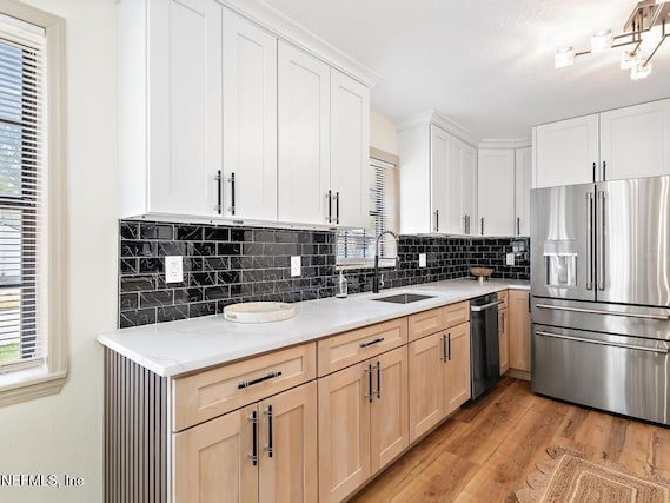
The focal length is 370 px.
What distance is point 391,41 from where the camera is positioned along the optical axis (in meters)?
2.07

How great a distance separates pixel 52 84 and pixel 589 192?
3516 mm

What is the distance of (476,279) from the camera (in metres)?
4.28

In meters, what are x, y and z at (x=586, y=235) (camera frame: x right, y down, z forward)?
(2.00, -0.13, 3.01)

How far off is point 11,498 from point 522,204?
171 inches

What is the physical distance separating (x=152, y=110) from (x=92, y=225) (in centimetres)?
56

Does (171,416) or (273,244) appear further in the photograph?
(273,244)

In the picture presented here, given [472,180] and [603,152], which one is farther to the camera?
[472,180]

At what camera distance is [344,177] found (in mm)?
2314

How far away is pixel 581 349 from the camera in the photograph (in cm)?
306

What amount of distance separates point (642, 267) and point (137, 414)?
3322mm

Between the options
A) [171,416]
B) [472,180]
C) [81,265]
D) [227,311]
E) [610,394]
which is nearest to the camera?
[171,416]

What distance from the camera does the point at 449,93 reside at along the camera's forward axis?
278 cm

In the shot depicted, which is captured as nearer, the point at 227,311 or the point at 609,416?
the point at 227,311

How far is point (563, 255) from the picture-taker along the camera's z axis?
3.13 metres

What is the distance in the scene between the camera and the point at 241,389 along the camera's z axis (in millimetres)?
1354

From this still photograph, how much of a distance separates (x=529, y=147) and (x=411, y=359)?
2.87 m

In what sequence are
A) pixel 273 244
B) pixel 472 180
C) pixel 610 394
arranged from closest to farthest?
pixel 273 244 < pixel 610 394 < pixel 472 180

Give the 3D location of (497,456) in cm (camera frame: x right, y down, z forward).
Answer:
(101, 127, 234)

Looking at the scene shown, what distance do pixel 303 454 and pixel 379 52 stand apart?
84.5 inches

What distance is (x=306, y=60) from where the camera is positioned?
205 cm

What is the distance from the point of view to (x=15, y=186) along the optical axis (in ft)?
4.64

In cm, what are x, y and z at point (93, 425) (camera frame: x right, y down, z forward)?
(-104, 75, 158)
